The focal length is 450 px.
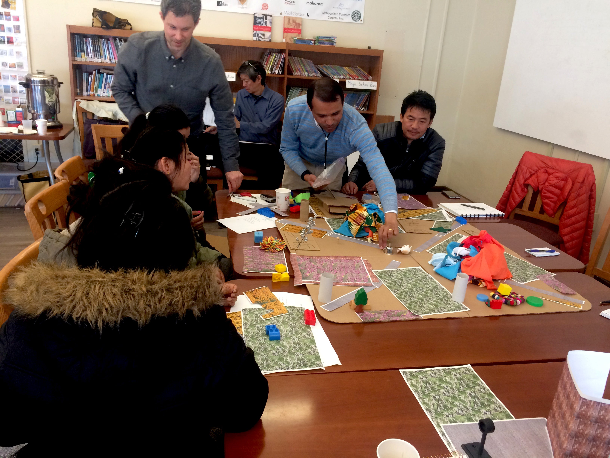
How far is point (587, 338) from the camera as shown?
4.42 ft

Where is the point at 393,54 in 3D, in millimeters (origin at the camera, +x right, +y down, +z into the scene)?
(957, -1894, 4871)

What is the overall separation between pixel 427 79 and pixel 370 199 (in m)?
3.08

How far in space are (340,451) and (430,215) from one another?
164 cm

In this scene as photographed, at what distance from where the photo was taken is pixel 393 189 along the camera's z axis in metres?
2.10

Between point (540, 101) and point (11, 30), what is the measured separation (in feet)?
15.4

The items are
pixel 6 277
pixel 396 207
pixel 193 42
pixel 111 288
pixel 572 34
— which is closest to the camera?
pixel 111 288

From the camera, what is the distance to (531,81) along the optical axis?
377 centimetres

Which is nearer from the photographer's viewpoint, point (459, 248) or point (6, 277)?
point (6, 277)

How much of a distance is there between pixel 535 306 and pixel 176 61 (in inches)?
82.5

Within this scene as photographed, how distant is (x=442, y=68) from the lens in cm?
497

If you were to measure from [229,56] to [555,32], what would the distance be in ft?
9.64

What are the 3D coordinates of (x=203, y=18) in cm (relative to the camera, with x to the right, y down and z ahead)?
(-99, -205, 438)

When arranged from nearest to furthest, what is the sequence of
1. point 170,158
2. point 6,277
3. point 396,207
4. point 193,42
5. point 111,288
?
1. point 111,288
2. point 6,277
3. point 170,158
4. point 396,207
5. point 193,42

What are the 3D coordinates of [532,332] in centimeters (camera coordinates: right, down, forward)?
(69, 31, 136)

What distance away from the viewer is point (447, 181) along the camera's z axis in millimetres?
5332

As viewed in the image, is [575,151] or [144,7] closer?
[575,151]

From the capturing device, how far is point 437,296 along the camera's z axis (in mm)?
1520

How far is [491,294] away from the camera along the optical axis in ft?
5.08

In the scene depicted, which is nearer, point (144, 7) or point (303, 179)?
point (303, 179)

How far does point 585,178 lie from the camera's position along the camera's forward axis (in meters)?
2.75

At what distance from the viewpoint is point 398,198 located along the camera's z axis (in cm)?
258

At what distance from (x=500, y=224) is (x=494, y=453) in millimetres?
1633
